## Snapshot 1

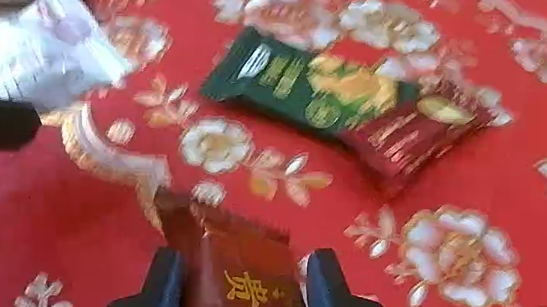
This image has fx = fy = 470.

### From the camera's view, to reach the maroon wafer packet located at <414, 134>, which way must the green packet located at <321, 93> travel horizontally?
Right.

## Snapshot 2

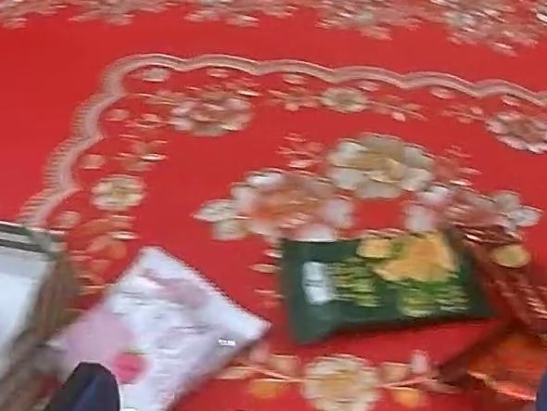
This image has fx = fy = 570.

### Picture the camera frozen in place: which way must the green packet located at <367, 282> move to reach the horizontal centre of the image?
Left.

